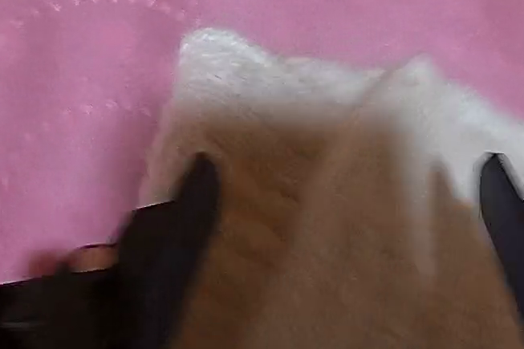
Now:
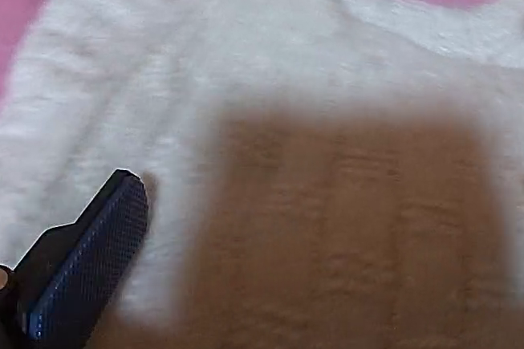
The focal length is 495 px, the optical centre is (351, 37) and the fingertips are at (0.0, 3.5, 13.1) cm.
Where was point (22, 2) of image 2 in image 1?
[133, 39]
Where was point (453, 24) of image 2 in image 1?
out of view
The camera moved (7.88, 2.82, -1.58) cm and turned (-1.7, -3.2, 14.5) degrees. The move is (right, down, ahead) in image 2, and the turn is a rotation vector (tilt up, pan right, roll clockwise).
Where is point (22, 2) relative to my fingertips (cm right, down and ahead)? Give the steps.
Same point in image 1: (133, 39)
Lens distortion: too large to triangulate
Depth by eye ~ 18.0 cm
Right of the camera ~ -14.3 cm
Down from the camera ~ -1.5 cm
From the fingertips = (right, down, depth) - fingertips = (-14.3, -1.5, 18.0) - (0.0, 3.5, 13.1) = (-14.3, -5.0, 4.9) cm
Between the fingers? no
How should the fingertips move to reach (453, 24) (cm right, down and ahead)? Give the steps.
Same point in image 1: out of view, so can't triangulate
Depth by eye ~ 23.5 cm
Right of the camera = (x - centre x) * depth / focal length = (453 - 351) * 23.5 / 495 = 4.8 cm
Down from the camera = (y - centre y) * depth / focal length = (24 - 37) * 23.5 / 495 = -0.6 cm
From the fingertips = (right, down, depth) - fingertips = (4.8, -0.6, 23.5) - (0.0, 3.5, 13.1) = (4.8, -4.1, 10.4) cm
Between the fingers? no
